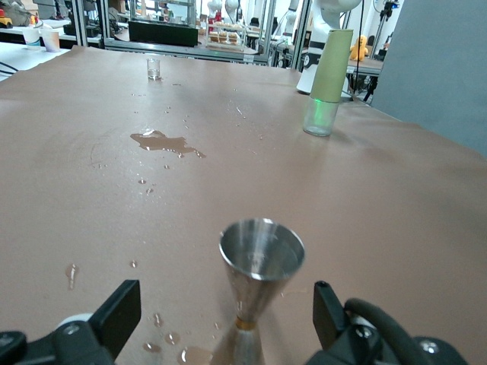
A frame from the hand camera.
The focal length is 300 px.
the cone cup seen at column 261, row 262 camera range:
0.180 meters
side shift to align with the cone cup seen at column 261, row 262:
right by 0.020 meters
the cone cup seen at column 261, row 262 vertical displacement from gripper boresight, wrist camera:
up by 0.014 meters
